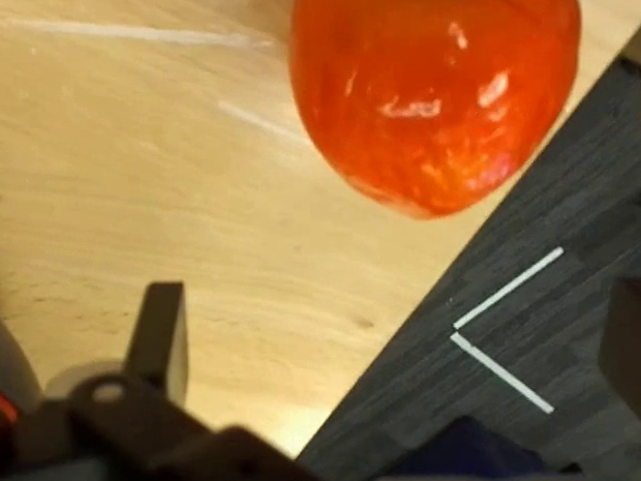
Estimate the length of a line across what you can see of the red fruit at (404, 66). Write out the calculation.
Physical size ~ 6.7 cm
Edges: (290, 66), (577, 66)
Apparent size = 577 - 290 = 287 px
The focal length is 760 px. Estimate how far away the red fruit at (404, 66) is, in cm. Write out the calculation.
Distance = focal length * physical size / apparent size = 760 * 6.7 / 287 = 17.7 cm
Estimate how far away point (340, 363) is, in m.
0.323
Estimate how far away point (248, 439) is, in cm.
9.3
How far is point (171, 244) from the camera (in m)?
0.271
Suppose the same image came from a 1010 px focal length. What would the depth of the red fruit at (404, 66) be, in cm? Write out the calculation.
Distance = focal length * physical size / apparent size = 1010 * 6.7 / 287 = 23.6 cm
